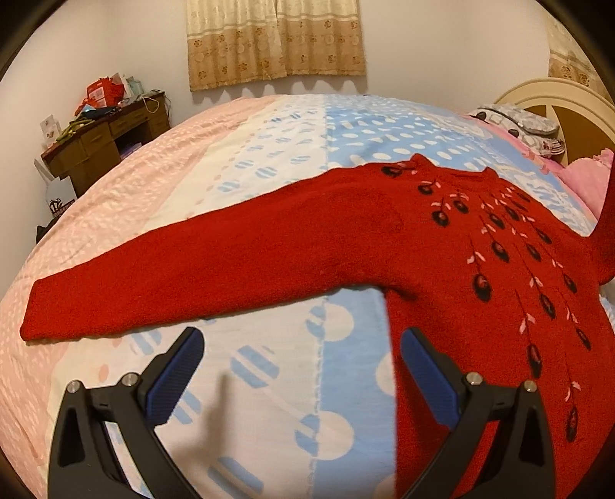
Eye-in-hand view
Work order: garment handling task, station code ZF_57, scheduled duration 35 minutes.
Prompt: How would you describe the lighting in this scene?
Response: Bright and fairly even

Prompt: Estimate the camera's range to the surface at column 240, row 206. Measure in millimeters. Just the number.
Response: 240

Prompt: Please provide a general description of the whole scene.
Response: A red garment with dark, drop-shaped decorations lies on a bed with one sleeve stretched out to the left. The bed has a patterned cover in pale blue, white and peach, and black gripper fingers are visible in the foreground. A wooden cabinet with items on top and a beige patterned curtain can be seen in the background.

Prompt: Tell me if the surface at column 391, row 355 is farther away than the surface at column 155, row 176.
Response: No.

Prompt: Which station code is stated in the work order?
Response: ZF_57

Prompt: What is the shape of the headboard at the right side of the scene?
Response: Curved, like an arch

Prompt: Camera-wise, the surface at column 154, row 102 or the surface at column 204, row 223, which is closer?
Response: surface at column 204, row 223

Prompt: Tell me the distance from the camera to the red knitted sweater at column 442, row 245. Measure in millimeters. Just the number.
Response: 181

